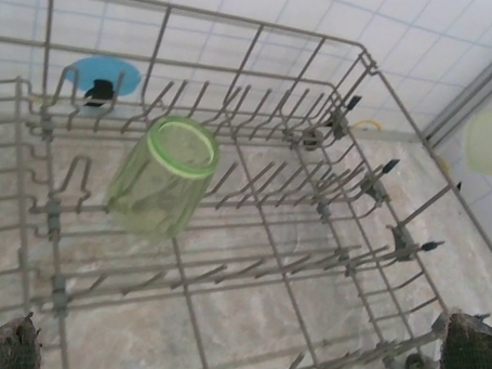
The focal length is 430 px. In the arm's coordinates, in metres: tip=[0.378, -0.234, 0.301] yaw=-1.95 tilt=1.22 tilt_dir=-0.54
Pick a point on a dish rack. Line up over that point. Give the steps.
Dish rack: pixel (4, 160)
Going straight down, the gripper lands: below the picture
Offset right in the picture ≈ -0.137 m
Offset up in the picture ≈ 0.264 m
Picture right, in the arm's axes = (cos(yaw), sin(yaw)) = (cos(-1.95), sin(-1.95)) = (-0.370, -0.929)
Picture up, in the arm's axes = (-sin(yaw), cos(yaw)) = (0.929, -0.370)
Move = offset right × picture right + offset up × picture up = -0.137 × (-0.370, -0.929) + 0.264 × (0.929, -0.370) = (0.296, 0.030) m
New position = tip + move = (0.378, -0.234) + (0.296, 0.030) = (0.674, -0.204) m
Length of the move = √(0.296² + 0.030²) = 0.298 m
Lined up already (within 0.02 m)? 0.298 ≥ 0.02, so no
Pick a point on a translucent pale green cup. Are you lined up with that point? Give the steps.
Translucent pale green cup: pixel (156, 189)
Going straight down, the gripper lands: below the picture
Offset right in the picture ≈ 0.003 m
Offset up in the picture ≈ 0.192 m
Picture right, in the arm's axes = (cos(yaw), sin(yaw)) = (cos(-1.95), sin(-1.95)) = (-0.370, -0.929)
Picture up, in the arm's axes = (-sin(yaw), cos(yaw)) = (0.929, -0.370)
Move = offset right × picture right + offset up × picture up = 0.003 × (-0.370, -0.929) + 0.192 × (0.929, -0.370) = (0.177, -0.074) m
New position = tip + move = (0.378, -0.234) + (0.177, -0.074) = (0.555, -0.308) m
Length of the move = √(0.177² + (-0.074)²) = 0.192 m
Lined up (within 0.02 m)? 0.192 ≥ 0.02, so no
